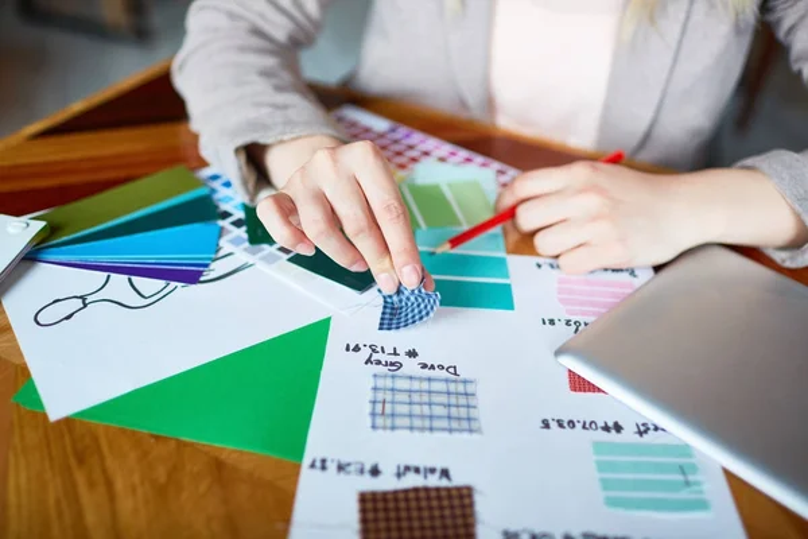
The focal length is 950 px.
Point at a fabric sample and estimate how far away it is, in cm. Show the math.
Pixel: (424, 403)
Edges: (371, 400), (477, 407)
Size in the image = √((477 - 371)² + (407 - 400)²) = 106 px
Actual size ≈ 5.6 cm
Depth = focal length × actual size / size in the image = 950 × 5.6 / 106 = 50.2 cm
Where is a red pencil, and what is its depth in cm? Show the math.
Pixel: (501, 217)
Edges: (435, 252), (622, 152)
Size in the image = √((622 - 435)² + (252 - 152)²) = 212 px
Actual size ≈ 13.9 cm
Depth = focal length × actual size / size in the image = 950 × 13.9 / 212 = 62.3 cm
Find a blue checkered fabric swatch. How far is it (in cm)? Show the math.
Pixel: (407, 307)
Edges: (379, 320), (439, 294)
Size in the image = √((439 - 379)² + (320 - 294)²) = 65 px
Actual size ≈ 3.8 cm
Depth = focal length × actual size / size in the image = 950 × 3.8 / 65 = 55.5 cm
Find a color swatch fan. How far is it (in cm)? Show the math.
Pixel: (138, 229)
Edges: (26, 256), (216, 221)
Size in the image = √((216 - 26)² + (256 - 221)²) = 193 px
Actual size ≈ 12.3 cm
Depth = focal length × actual size / size in the image = 950 × 12.3 / 193 = 60.5 cm
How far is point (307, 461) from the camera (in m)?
0.469
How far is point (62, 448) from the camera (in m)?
0.472
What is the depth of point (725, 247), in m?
0.621
